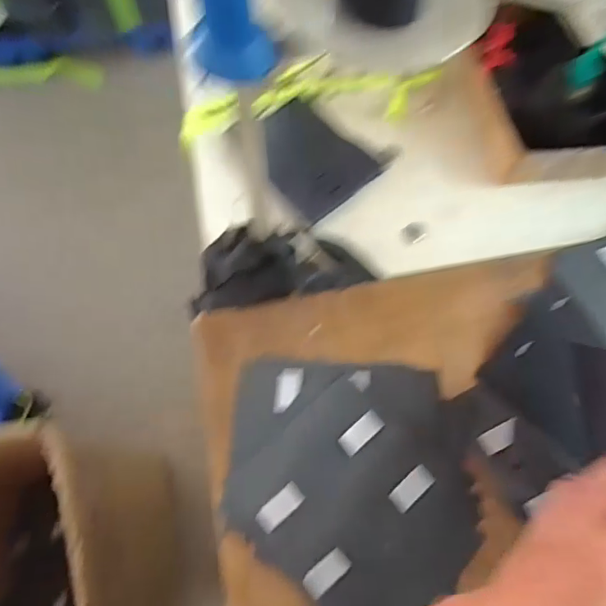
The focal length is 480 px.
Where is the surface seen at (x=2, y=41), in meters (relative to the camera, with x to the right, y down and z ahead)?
(-1.024, -0.890, 1.629)

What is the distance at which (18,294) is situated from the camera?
152.1 centimetres

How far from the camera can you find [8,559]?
1024 millimetres

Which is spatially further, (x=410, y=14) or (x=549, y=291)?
(x=549, y=291)

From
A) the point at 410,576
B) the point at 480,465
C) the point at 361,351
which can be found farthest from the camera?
the point at 361,351

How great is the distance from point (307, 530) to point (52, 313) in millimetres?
1399

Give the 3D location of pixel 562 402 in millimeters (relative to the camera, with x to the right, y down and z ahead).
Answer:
(237, 91, 438)

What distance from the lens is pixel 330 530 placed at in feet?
1.437

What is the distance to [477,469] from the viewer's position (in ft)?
1.515

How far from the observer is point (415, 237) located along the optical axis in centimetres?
57.2

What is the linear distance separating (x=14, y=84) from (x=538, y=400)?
190.9 cm

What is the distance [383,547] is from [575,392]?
0.219 metres

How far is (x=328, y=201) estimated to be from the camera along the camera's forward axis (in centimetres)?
57.5

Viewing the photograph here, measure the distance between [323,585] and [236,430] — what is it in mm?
157

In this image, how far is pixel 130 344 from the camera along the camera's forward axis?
161.4cm

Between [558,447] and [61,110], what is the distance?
1.813m

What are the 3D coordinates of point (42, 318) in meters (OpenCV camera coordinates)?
(-0.841, 0.049, 1.543)

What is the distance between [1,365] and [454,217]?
1.461 meters

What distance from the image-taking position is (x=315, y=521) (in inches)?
17.32

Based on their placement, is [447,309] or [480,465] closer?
[480,465]

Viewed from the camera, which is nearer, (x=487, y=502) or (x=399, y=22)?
(x=399, y=22)

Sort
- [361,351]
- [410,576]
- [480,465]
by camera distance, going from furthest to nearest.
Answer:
[361,351] → [480,465] → [410,576]

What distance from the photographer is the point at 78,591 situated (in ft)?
1.888
